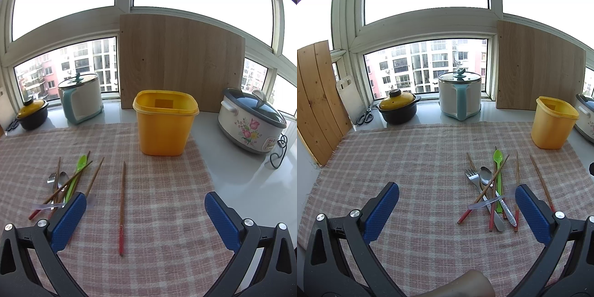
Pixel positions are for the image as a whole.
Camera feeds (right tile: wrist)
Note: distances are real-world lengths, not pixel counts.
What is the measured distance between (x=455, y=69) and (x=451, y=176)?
530 mm

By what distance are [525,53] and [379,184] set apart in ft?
2.347

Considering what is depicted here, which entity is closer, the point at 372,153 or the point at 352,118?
the point at 372,153

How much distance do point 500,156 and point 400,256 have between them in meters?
0.340

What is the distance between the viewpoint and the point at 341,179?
34.3 centimetres

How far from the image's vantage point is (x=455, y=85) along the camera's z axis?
17.01 inches

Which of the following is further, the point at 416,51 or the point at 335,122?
the point at 416,51

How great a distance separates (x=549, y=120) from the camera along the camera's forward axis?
0.998 feet

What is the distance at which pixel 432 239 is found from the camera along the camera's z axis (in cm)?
23.0

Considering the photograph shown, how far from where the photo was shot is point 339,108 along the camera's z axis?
18.31 inches

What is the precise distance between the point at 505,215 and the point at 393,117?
48.2 cm

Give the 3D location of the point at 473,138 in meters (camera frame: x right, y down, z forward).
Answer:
(0.090, -0.032, 0.439)

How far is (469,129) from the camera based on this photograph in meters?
0.475

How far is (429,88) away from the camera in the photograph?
0.683m

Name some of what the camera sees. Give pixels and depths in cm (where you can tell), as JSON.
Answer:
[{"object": "checked cloth", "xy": [409, 160], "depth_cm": 39.0}, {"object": "clear plastic spoon", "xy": [487, 202]}, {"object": "metal fork", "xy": [472, 176], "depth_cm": 31.8}, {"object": "metal spoon", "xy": [486, 174], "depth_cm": 32.5}, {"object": "yellow-lidded black pot", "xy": [397, 107], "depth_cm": 48.3}, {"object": "green plastic spoon", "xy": [498, 160], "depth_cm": 35.0}]

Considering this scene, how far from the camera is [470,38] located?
48.6 cm

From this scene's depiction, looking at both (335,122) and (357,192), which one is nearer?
(357,192)

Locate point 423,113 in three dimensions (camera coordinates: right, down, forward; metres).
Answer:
(-0.094, -0.151, 0.587)
